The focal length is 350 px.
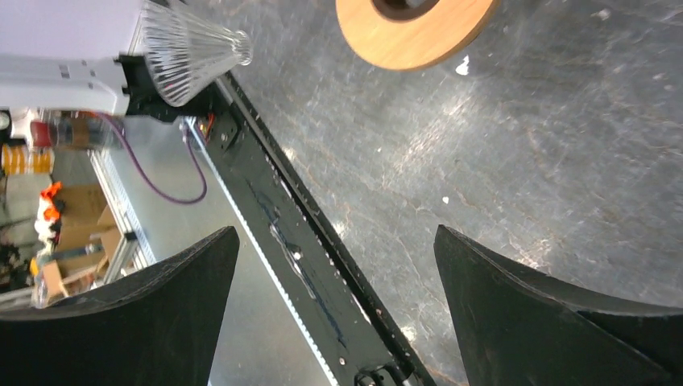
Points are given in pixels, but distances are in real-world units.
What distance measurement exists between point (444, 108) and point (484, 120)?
43 mm

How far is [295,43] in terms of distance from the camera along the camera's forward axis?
47.9cm

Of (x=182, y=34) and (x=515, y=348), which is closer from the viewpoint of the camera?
(x=515, y=348)

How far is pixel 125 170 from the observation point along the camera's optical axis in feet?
2.831

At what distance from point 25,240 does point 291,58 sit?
533.7 cm

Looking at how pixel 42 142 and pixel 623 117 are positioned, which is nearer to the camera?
pixel 623 117

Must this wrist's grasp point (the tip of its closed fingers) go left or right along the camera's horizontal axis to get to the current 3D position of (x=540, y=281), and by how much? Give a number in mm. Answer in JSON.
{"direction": "right", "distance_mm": 52}

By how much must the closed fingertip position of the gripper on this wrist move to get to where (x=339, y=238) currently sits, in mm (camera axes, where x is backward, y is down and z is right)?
(-325, 43, 1)

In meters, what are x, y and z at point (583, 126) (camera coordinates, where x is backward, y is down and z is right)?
(-0.292, -0.057, 0.207)

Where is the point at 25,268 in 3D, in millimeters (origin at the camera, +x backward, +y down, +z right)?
(-3883, 851, -3555)

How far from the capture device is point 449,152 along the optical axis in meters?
0.365

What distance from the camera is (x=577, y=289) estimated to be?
8.2 centimetres

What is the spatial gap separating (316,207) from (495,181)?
0.786 ft

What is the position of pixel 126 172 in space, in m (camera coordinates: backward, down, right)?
(-0.859, -0.053, -0.532)

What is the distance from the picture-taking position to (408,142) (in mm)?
392

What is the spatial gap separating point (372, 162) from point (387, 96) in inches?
3.12

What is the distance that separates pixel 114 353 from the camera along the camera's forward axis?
2.69 inches

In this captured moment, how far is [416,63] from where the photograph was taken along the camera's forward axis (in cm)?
22.4

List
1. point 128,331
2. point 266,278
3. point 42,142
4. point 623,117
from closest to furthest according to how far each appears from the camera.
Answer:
point 128,331 < point 623,117 < point 266,278 < point 42,142

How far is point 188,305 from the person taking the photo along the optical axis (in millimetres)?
101

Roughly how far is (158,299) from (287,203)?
1.439 ft

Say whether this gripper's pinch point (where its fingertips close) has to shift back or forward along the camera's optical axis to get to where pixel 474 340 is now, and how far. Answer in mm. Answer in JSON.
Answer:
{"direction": "back", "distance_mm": 41}

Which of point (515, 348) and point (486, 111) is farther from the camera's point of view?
point (486, 111)

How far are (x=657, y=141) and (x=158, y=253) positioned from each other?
872 mm

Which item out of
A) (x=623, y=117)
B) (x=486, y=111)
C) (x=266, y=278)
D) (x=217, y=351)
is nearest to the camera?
(x=623, y=117)

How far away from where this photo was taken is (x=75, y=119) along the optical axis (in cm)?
77.9

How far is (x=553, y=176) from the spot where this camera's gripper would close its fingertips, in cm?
25.3
